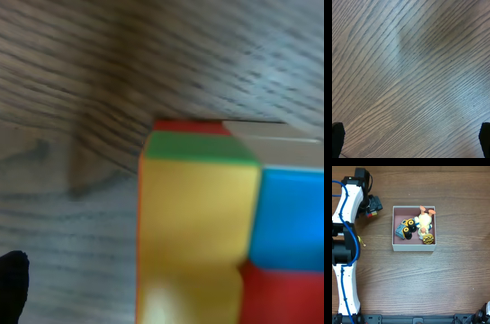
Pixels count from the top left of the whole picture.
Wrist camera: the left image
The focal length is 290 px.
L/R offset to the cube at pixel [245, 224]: 1.7 cm to the right
